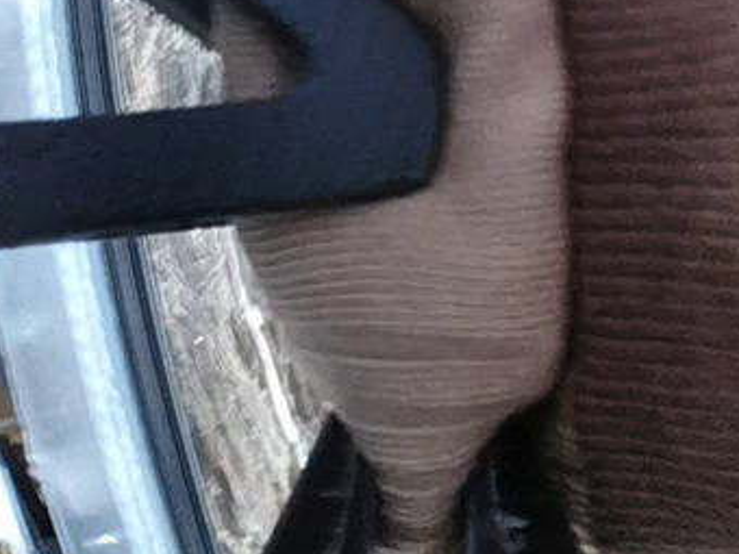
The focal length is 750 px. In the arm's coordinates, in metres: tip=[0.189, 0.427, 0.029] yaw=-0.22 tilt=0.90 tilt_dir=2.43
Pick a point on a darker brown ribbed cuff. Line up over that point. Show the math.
Darker brown ribbed cuff: at (707, 222)
Going straight down, the gripper lands at: (534, 389)
Offset right in the image ≈ 0.025 m
Offset up in the image ≈ 0.029 m
Image right, in the arm's axes = (cos(yaw), sin(yaw)) = (cos(-0.22), sin(-0.22)) = (0.976, -0.218)
Image up, in the arm's axes = (-sin(yaw), cos(yaw)) = (0.218, 0.976)
Move = offset right × image right + offset up × image up = 0.025 × (0.976, -0.218) + 0.029 × (0.218, 0.976) = (0.031, 0.023) m
Target = tip + move = (0.189, 0.427) + (0.031, 0.023) = (0.220, 0.450) m
Distance to move = √(0.031² + 0.023²) = 0.039 m
Lined up before moving (within 0.02 m)? 0.039 ≥ 0.02, so no
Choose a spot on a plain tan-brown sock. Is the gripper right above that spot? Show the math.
Plain tan-brown sock: at (414, 244)
Going straight down, the gripper lands at: (534, 389)
Offset right in the image ≈ 0.004 m
Offset up in the image ≈ 0.027 m
Image right, in the arm's axes = (cos(yaw), sin(yaw)) = (cos(-0.22), sin(-0.22)) = (0.976, -0.218)
Image up, in the arm's axes = (-sin(yaw), cos(yaw)) = (0.218, 0.976)
Move = offset right × image right + offset up × image up = 0.004 × (0.976, -0.218) + 0.027 × (0.218, 0.976) = (0.010, 0.025) m
Target = tip + move = (0.189, 0.427) + (0.010, 0.025) = (0.199, 0.452) m
Distance to move = √(0.010² + 0.025²) = 0.027 m
Lined up (within 0.02 m)? 0.027 ≥ 0.02, so no
